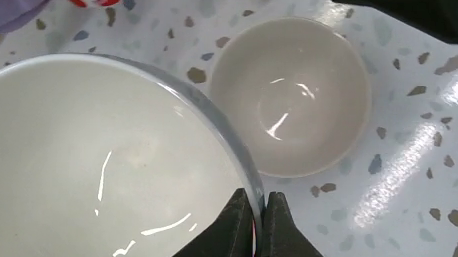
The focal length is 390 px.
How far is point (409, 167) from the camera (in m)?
0.356
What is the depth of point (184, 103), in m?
0.119
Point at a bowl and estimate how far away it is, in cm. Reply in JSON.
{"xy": [290, 85], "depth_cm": 33.5}
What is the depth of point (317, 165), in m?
0.272
